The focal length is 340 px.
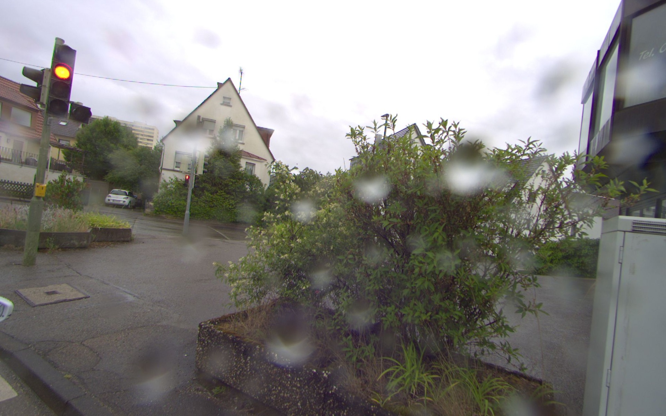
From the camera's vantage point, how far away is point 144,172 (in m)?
29.1

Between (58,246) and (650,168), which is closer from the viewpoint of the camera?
(58,246)

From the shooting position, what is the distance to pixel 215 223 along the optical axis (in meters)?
24.4

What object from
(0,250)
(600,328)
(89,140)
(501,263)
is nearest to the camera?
(501,263)

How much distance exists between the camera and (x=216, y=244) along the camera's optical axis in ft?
35.3

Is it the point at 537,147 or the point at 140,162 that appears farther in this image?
the point at 140,162

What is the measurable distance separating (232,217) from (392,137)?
2335cm

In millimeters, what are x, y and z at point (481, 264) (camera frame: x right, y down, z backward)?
(906, 279, -2109)

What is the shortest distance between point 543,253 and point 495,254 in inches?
11.4

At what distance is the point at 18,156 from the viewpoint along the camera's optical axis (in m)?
27.2

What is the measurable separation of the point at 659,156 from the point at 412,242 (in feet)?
27.7

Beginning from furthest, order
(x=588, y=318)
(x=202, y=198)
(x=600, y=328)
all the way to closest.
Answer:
(x=202, y=198)
(x=588, y=318)
(x=600, y=328)

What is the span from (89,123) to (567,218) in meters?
6.72

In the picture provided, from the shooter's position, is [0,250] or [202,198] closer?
[0,250]

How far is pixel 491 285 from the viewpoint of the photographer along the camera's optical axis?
2.62 metres

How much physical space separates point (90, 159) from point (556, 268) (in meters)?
43.2

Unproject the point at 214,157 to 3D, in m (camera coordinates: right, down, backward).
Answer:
(-8.55, -4.10, -24.36)

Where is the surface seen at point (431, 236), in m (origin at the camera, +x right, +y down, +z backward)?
(0.58, 0.11, -2.04)

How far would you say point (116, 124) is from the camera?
37.8m

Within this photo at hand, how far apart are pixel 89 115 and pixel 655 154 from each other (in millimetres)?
11071

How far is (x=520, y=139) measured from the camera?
260cm

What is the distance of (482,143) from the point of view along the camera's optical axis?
2209 mm

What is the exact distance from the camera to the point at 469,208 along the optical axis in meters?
1.95
